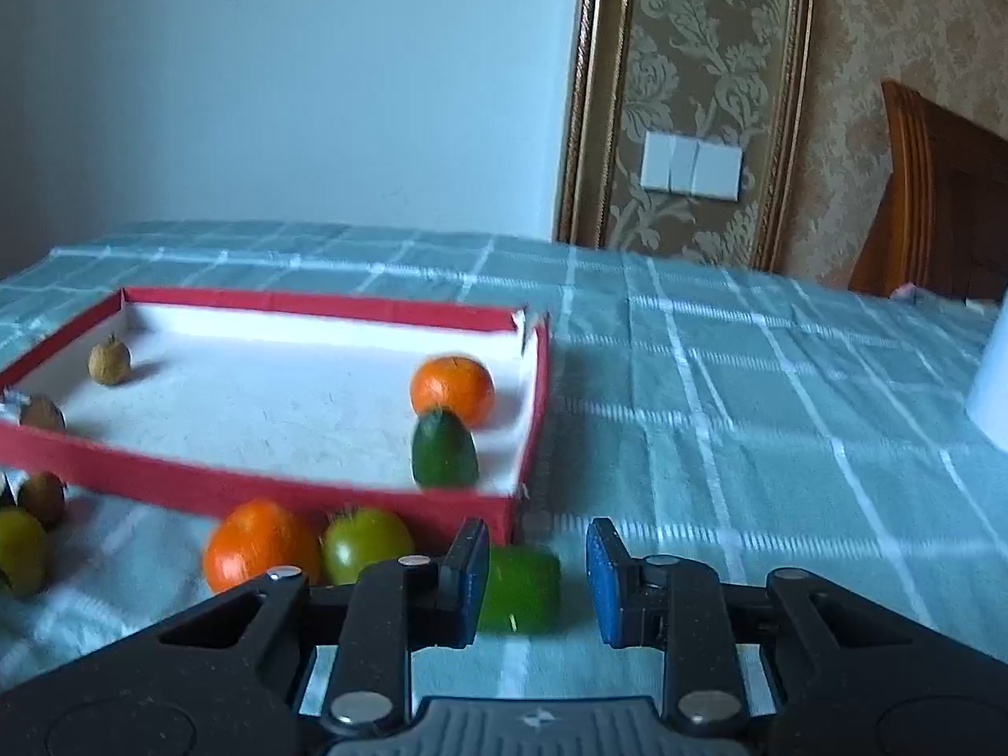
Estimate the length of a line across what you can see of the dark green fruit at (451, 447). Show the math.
Physical span ≈ 2.9 cm
Edges: (412, 448), (475, 447)
Span in the image = sqrt((475 - 412)^2 + (448 - 447)^2) = 63 px
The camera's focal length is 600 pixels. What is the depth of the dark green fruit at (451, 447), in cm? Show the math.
Depth = focal length * physical span / span in the image = 600 * 2.9 / 63 = 27.6 cm
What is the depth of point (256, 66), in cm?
76.1
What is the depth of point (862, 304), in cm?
63.8
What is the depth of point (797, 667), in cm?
6.7
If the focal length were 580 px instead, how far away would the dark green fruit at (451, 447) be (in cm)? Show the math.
Depth = focal length * physical span / span in the image = 580 * 2.9 / 63 = 26.7 cm
